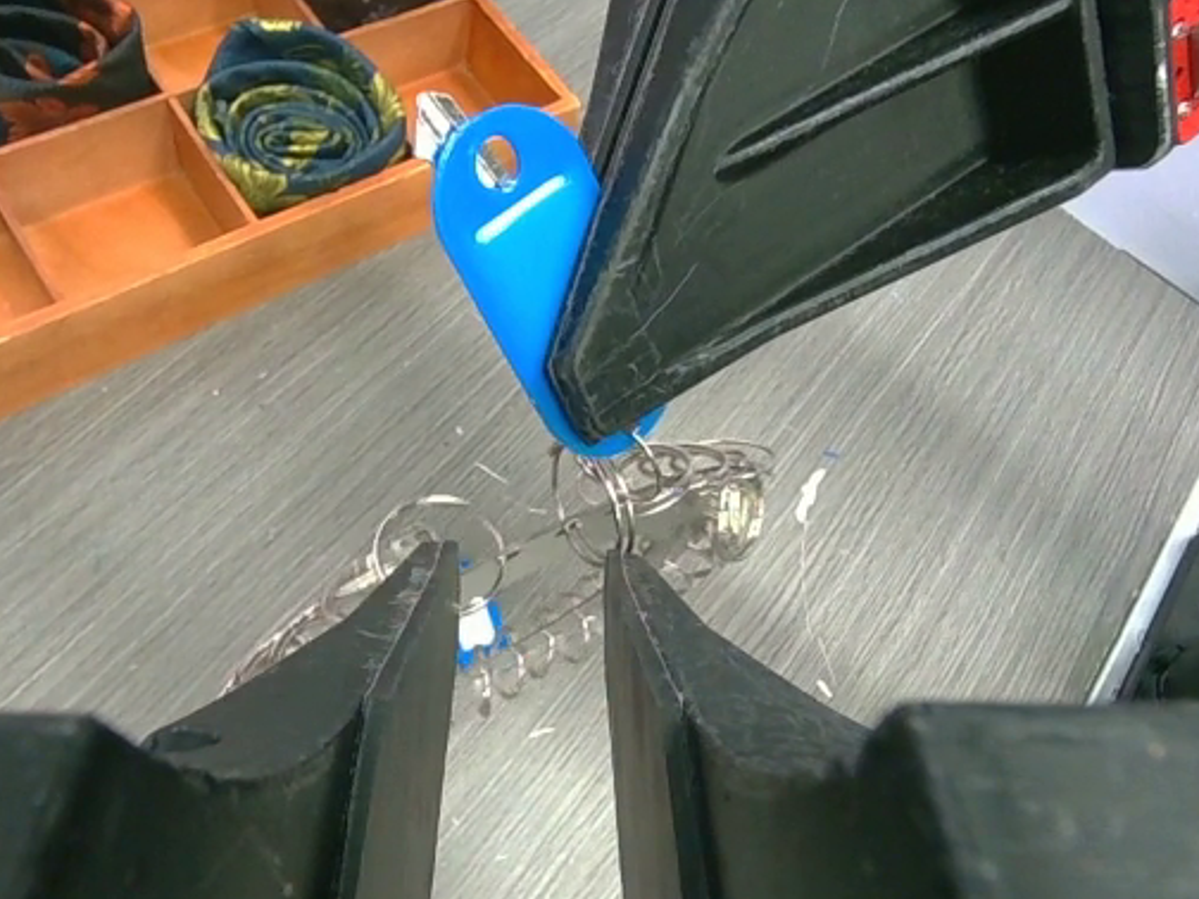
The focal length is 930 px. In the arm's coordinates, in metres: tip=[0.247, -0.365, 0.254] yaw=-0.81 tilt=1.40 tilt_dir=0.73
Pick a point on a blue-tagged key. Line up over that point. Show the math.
Blue-tagged key: at (519, 265)
Spot straight below the gripper: (526, 564)
Error right in the image ≈ -0.008 m
Error up in the image ≈ 0.017 m
Image right, in the arm's axes = (cos(yaw), sin(yaw)) = (cos(-0.81), sin(-0.81)) = (0.689, -0.724)
Image up, in the arm's axes = (-sin(yaw), cos(yaw)) = (0.724, 0.689)
Move = error right × image right + error up × image up = -0.008 × (0.689, -0.724) + 0.017 × (0.724, 0.689) = (0.007, 0.018) m
Goal = tip + move = (0.247, -0.365) + (0.007, 0.018) = (0.254, -0.347) m
Distance to move = √(0.007² + 0.018²) = 0.019 m
Lined up to begin with (within 0.02 m)? 0.019 < 0.02, so yes
